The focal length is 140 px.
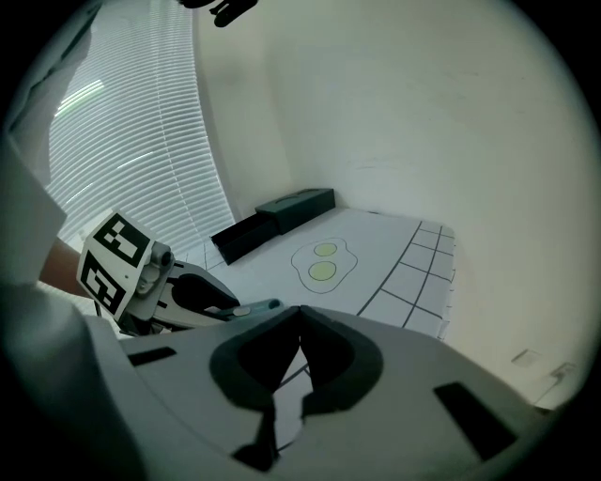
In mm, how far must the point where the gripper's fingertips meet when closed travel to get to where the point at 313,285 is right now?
107

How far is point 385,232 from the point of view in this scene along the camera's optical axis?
0.914ft

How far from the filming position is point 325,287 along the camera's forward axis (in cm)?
19.9

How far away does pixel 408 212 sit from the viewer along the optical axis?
302 millimetres

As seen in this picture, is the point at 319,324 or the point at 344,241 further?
the point at 344,241

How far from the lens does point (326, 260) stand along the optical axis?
9.92 inches

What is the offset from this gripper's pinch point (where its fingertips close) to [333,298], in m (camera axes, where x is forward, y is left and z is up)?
(0.073, -0.050, -0.026)

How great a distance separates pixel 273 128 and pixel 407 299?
695 mm

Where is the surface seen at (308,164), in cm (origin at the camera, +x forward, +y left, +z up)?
(49.3, -2.6, 27.8)

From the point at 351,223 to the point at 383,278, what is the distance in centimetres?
19.3

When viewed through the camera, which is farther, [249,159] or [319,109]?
[249,159]

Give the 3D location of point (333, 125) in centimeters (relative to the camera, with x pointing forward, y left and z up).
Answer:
(34.1, -9.4, 33.1)

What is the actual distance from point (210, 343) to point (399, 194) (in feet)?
1.343

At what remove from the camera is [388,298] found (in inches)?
6.10

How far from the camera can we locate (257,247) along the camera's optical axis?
0.350 m

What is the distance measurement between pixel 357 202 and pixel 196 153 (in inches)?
22.66

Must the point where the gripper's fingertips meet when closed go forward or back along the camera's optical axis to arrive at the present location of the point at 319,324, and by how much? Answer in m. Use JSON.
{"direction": "back", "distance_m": 0.032}

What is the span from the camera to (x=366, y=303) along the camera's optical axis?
159mm

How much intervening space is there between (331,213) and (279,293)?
1.012 ft

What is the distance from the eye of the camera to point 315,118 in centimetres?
36.9

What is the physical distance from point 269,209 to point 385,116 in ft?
1.213

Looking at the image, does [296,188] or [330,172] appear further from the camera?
[296,188]

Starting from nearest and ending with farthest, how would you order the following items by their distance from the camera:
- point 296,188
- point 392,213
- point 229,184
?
1. point 392,213
2. point 229,184
3. point 296,188

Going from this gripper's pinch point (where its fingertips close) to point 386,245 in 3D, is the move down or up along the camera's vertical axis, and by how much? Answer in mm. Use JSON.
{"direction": "up", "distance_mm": 41}

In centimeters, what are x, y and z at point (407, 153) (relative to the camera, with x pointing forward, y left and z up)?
(24.3, -23.4, 19.0)

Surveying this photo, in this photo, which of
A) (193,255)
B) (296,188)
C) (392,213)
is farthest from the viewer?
(296,188)

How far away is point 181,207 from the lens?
0.411 m
